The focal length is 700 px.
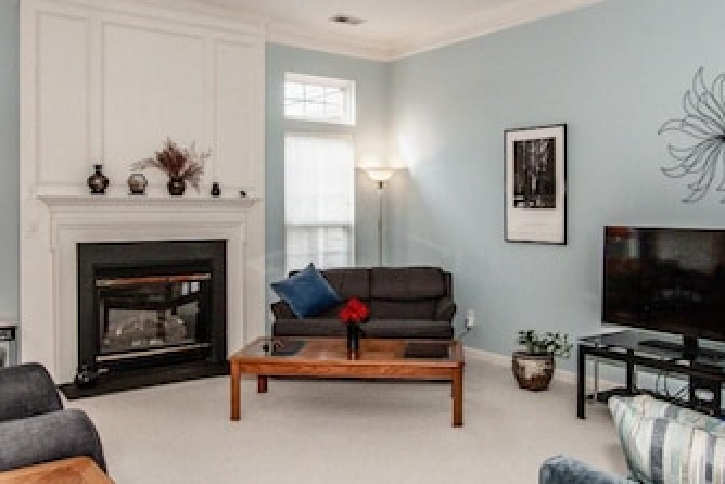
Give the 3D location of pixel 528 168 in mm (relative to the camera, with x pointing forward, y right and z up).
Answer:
(5632, 1361, 605)

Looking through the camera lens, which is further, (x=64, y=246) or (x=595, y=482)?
(x=64, y=246)

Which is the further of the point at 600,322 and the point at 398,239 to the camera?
the point at 398,239

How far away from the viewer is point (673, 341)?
450cm

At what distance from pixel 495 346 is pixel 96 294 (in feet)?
10.8

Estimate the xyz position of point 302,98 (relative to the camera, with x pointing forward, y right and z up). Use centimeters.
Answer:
(677, -57, 139)

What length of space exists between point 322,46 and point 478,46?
1.55 meters

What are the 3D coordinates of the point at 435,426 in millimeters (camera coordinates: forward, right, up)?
(4360, 458, -1139)

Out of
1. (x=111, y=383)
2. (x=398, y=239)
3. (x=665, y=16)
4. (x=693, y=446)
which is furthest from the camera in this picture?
(x=398, y=239)

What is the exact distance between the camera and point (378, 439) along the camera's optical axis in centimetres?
416

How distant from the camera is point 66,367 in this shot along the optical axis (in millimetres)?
5479

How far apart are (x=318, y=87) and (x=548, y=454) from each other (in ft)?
14.1

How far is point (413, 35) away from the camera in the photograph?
6685mm

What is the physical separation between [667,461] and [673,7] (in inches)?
149

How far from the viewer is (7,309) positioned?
17.6 ft

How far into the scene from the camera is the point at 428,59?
262 inches

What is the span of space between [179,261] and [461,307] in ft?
8.22

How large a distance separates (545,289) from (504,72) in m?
1.85

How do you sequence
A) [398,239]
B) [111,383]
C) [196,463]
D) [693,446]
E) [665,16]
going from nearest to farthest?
[693,446]
[196,463]
[665,16]
[111,383]
[398,239]

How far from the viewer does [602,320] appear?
4861 millimetres

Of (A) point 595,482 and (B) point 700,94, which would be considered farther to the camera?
(B) point 700,94

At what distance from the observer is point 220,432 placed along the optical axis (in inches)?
170

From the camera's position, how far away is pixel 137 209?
5.69m
